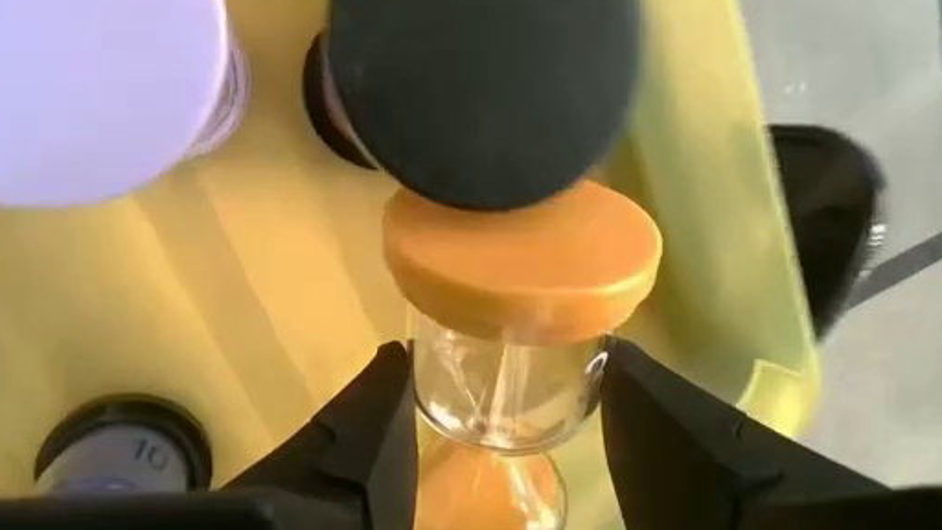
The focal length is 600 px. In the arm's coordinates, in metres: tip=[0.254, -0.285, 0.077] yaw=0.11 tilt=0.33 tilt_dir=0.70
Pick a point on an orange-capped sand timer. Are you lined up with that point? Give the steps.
Orange-capped sand timer: pixel (510, 330)
Spot straight below the gripper: (518, 364)
Error right in the image ≈ -0.012 m
Error up in the image ≈ 0.015 m
Image right, in the arm's axes = (cos(yaw), sin(yaw)) = (cos(0.11), sin(0.11)) = (0.994, 0.110)
Image up, in the arm's axes = (-sin(yaw), cos(yaw)) = (-0.110, 0.994)
Move = error right × image right + error up × image up = -0.012 × (0.994, 0.110) + 0.015 × (-0.110, 0.994) = (-0.014, 0.014) m
Target = tip + move = (0.254, -0.285) + (-0.014, 0.014) = (0.240, -0.271) m
Length of the move = √((-0.014)² + 0.014²) = 0.01980 m
Lined up (within 0.02 m)? 0.01980 < 0.02, so yes
